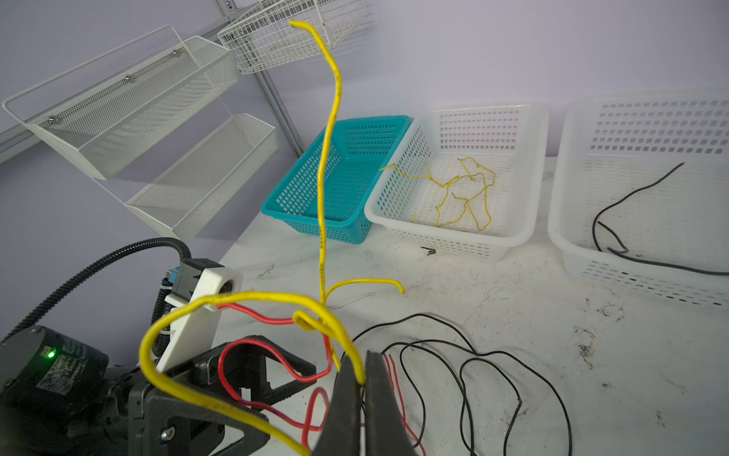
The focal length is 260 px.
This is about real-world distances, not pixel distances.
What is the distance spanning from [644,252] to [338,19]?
663 millimetres

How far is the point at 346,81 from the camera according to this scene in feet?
2.194

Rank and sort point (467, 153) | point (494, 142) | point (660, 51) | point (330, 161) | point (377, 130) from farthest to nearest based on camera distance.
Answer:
point (330, 161), point (377, 130), point (467, 153), point (494, 142), point (660, 51)

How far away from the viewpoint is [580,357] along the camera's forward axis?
320mm

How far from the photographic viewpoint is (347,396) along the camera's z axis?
7.2cm

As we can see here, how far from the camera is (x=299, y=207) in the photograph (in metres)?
0.661

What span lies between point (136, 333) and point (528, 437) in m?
0.755

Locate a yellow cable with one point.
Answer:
(336, 106)

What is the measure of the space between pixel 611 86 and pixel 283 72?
74.5cm

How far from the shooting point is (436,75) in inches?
22.10

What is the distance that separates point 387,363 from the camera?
388 mm

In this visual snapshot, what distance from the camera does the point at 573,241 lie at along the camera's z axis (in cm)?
40.7

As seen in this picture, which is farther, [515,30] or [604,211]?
[515,30]

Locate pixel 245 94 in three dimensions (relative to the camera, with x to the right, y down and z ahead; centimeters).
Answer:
(-32.9, -33.9, 73.6)

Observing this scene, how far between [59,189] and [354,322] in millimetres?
568

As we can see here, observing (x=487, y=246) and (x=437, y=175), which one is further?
(x=437, y=175)

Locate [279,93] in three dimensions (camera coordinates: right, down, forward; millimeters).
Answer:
(-253, -372, 803)

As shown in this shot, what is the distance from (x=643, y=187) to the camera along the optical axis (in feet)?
1.387
